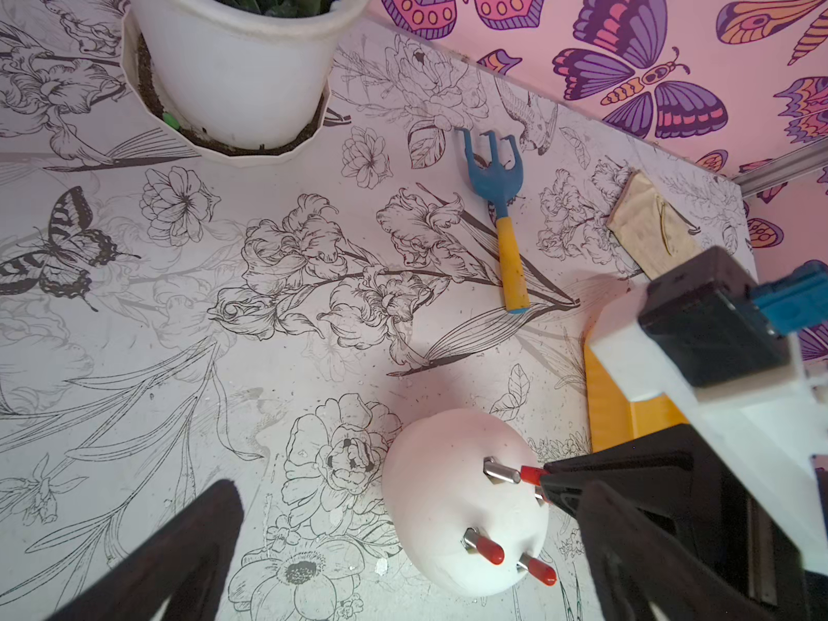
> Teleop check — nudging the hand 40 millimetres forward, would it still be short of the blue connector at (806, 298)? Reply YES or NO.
NO.
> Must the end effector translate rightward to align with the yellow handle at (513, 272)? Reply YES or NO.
YES.
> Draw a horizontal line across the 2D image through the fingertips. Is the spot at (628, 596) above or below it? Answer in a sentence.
The spot at (628, 596) appears below the fingertips in the 2D image.
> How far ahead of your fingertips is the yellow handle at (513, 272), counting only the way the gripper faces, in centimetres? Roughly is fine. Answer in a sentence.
In the gripper's forward direction, the gap from the tips to the yellow handle at (513, 272) measures 30 centimetres.
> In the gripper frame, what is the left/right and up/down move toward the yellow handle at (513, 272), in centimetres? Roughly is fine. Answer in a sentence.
The alignment correction needed for the yellow handle at (513, 272) in the gripper frame is 11 centimetres to the right and 6 centimetres down.
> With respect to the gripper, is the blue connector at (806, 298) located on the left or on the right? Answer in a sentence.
Relative to the end effector, the blue connector at (806, 298) falls on the right.
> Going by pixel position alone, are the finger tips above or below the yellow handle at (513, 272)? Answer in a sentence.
The finger tips appear below the yellow handle at (513, 272) in the image.
